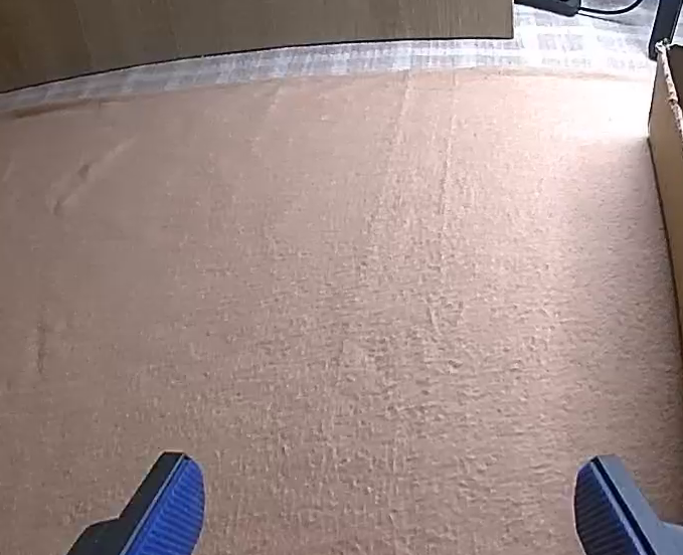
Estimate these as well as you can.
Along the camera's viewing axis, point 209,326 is 12.4 in out.
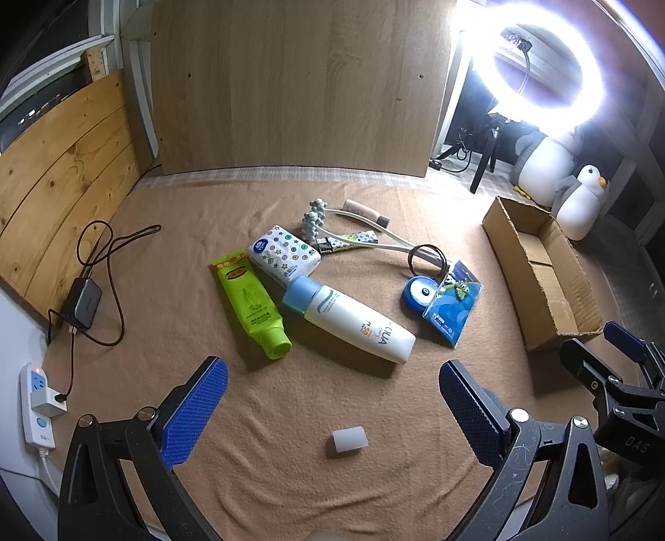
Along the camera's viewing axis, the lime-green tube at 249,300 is 10.9 in out.
